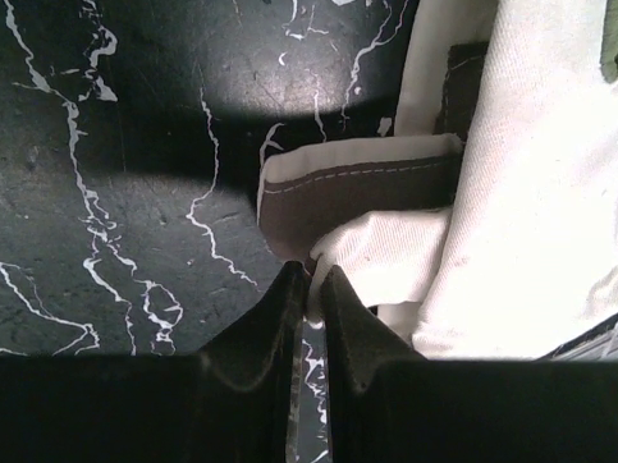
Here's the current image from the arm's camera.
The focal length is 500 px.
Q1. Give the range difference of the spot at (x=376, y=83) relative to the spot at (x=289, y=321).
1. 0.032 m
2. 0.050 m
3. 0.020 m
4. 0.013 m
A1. 2.

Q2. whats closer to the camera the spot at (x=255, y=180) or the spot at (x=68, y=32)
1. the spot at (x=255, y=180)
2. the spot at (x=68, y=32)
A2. 2.

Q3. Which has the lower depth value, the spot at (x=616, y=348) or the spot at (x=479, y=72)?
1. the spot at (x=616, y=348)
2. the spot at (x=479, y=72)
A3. 2.

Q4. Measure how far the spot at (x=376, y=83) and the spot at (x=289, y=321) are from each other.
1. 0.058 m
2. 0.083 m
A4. 2.

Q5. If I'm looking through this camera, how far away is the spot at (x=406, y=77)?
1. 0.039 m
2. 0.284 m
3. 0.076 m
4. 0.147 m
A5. 4.

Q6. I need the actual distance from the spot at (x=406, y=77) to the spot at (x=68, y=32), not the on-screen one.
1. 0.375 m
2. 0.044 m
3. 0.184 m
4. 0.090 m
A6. 4.

